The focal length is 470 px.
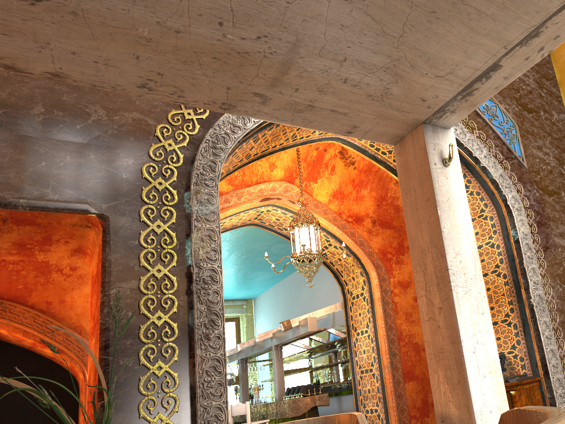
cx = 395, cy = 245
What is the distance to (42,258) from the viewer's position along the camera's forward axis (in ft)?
12.9

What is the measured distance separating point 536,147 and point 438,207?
5.16 meters

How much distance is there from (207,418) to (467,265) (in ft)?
7.21

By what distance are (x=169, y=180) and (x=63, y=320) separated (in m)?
3.29

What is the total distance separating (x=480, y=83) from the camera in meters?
2.07

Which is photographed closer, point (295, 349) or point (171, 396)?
point (171, 396)

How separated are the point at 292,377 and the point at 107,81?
11.4 m

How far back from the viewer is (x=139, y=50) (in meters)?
1.57

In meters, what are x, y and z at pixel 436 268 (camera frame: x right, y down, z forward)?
(0.19, 0.11, 2.18)

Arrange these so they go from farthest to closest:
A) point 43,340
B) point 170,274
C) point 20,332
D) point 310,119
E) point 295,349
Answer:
point 295,349 → point 20,332 → point 170,274 → point 310,119 → point 43,340

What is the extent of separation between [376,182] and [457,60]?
22.7 feet

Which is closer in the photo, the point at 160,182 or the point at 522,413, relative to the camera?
the point at 522,413

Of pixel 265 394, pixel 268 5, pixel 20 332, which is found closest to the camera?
pixel 268 5

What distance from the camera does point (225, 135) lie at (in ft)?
13.0

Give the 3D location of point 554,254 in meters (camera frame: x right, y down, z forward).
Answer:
(2.13, 0.12, 6.30)

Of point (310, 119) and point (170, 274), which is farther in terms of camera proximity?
point (170, 274)

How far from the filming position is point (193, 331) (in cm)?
343

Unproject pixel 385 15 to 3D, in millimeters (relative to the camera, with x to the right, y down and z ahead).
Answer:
(-50, -831, 1695)

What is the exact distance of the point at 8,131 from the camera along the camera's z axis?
3.15 metres

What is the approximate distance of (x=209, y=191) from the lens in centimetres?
371

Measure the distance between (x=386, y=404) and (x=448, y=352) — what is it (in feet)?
20.4

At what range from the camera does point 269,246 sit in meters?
10.1

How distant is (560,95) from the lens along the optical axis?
7.78 m
